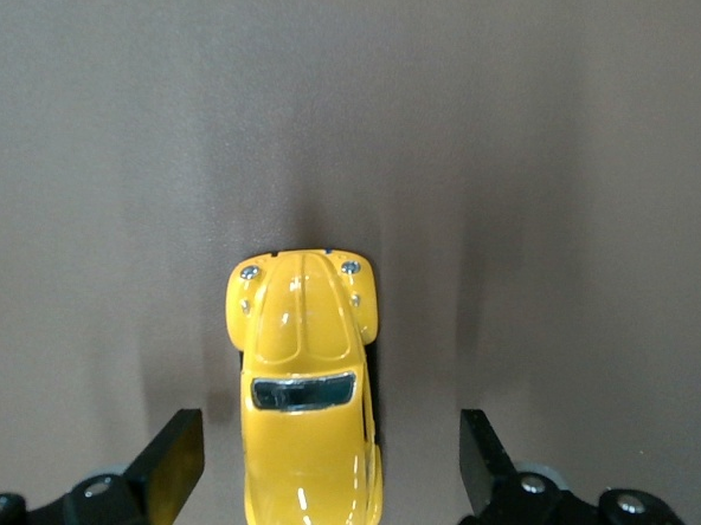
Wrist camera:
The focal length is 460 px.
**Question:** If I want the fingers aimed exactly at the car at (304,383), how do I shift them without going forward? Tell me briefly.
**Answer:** The move is 0.6 centimeters to the left and 2.5 centimeters up.

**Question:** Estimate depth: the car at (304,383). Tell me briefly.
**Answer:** The depth is 13.2 centimeters.

